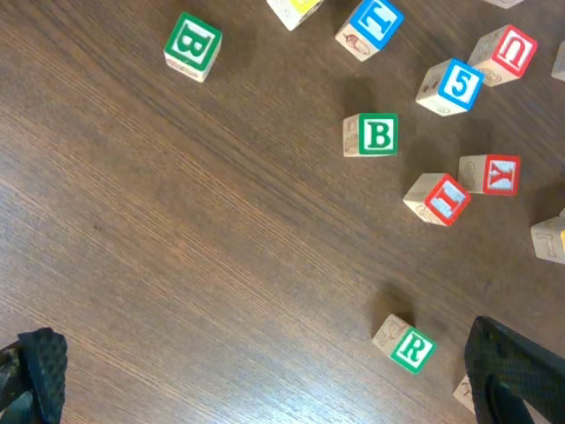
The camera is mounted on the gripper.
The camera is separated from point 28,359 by 0.081 m.
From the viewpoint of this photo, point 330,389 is 0.329 m away.
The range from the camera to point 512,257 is 0.354 m.
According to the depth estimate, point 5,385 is 0.074 m from the camera.
